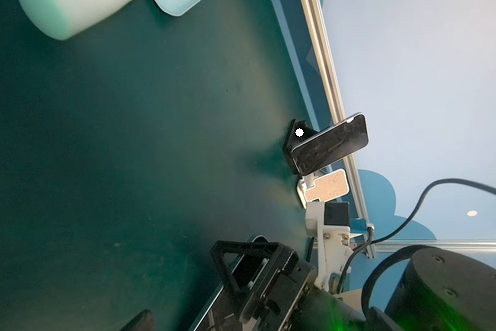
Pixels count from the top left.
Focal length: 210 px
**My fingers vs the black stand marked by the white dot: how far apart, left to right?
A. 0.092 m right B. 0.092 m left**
A

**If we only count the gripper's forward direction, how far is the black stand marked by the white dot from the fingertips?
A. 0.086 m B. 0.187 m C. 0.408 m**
C

